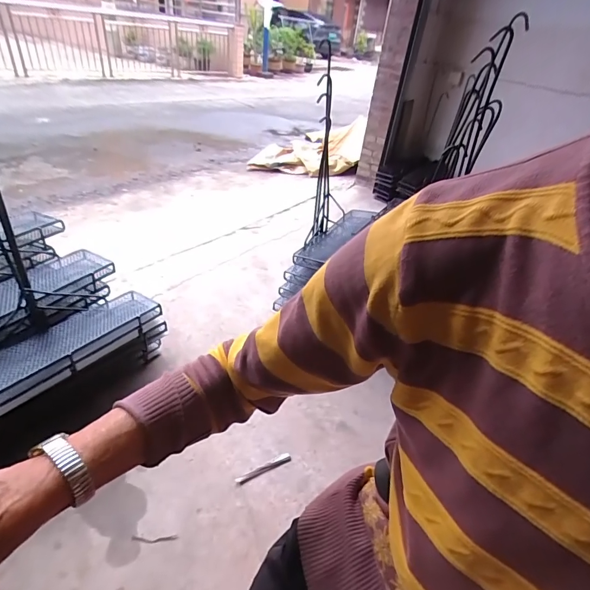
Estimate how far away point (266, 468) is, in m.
1.085
